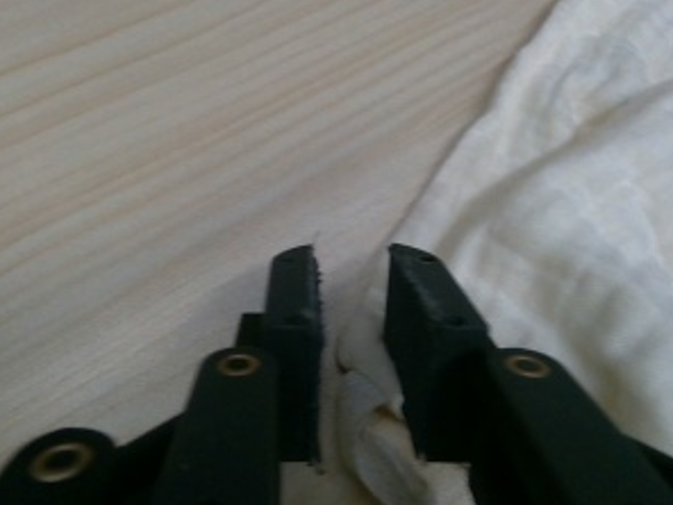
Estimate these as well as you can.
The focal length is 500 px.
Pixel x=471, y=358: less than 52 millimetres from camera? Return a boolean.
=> false
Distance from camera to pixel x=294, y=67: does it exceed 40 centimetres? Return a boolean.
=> false
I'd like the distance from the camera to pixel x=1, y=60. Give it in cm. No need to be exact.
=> 14 centimetres
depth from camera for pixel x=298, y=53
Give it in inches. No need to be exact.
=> 6 inches
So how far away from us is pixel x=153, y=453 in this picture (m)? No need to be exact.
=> 0.06 metres
